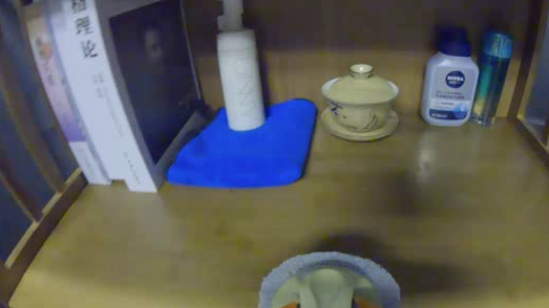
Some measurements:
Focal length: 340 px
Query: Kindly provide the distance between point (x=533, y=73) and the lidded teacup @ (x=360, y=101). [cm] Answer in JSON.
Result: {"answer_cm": 22.0}
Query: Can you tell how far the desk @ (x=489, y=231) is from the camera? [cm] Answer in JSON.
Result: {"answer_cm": 21.5}
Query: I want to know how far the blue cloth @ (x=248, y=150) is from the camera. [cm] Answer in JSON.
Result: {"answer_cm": 32.7}
